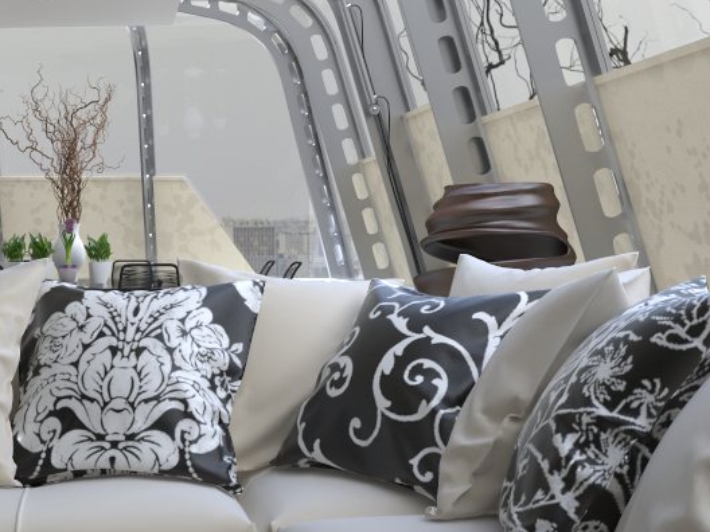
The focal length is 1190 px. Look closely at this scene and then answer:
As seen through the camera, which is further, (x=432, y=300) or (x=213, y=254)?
(x=213, y=254)

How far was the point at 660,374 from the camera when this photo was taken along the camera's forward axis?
1747 millimetres

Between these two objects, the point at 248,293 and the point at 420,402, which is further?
the point at 248,293

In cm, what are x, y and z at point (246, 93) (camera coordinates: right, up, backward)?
(-103, 165, -1126)

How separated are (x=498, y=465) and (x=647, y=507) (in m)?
0.68

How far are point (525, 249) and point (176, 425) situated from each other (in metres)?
2.40

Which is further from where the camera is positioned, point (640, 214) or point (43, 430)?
point (640, 214)

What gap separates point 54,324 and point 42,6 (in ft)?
22.7

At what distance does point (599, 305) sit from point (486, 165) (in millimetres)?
4767

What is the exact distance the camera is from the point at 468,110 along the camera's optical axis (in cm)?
679

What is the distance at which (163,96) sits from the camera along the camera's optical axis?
1130 cm

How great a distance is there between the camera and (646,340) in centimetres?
178

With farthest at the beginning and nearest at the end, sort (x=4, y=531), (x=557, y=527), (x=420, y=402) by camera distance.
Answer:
1. (x=420, y=402)
2. (x=4, y=531)
3. (x=557, y=527)

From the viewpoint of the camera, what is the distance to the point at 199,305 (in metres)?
2.77

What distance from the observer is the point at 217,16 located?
1030 centimetres

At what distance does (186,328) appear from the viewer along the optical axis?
271cm

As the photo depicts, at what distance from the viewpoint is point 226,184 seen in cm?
1153

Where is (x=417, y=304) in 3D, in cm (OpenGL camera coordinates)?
(14, -8, -270)

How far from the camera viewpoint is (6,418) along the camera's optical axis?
8.55 feet

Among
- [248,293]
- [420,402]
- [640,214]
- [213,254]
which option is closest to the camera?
[420,402]

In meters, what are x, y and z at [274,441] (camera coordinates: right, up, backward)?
(-0.19, -0.41, -2.82)

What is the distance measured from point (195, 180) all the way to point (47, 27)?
2.02m

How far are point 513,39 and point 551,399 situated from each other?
174 inches
